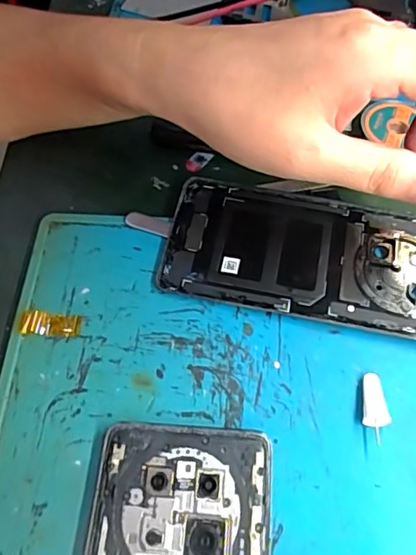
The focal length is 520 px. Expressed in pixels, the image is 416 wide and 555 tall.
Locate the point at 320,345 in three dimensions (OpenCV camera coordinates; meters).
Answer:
(0.056, 0.033, 0.263)

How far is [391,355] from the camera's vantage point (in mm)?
259

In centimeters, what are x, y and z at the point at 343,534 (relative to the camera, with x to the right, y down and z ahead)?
(5.7, 10.6, 22.9)

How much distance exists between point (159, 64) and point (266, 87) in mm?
48

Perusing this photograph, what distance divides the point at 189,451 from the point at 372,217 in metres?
0.154

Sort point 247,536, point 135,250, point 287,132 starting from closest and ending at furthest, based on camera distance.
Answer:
1. point 287,132
2. point 247,536
3. point 135,250

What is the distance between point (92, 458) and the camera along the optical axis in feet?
0.795

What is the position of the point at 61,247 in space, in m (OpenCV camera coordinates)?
(-0.079, -0.017, 0.288)

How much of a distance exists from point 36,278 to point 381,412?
182mm

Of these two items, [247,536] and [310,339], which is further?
[310,339]

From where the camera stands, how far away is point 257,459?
0.234 meters

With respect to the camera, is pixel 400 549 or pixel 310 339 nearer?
pixel 400 549

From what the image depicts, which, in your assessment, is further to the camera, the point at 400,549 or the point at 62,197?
the point at 62,197

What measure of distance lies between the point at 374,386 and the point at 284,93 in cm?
14.0

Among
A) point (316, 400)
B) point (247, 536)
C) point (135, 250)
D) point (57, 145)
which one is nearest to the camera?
point (247, 536)

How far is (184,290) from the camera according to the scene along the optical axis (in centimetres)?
27.4

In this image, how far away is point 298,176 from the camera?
21.4 cm

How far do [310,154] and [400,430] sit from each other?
0.134m

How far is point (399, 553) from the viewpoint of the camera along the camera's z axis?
22.5 centimetres

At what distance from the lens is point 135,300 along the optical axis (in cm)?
27.5

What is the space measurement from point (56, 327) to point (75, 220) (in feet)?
0.203

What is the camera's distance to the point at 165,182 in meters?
0.308

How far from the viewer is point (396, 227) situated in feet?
0.930
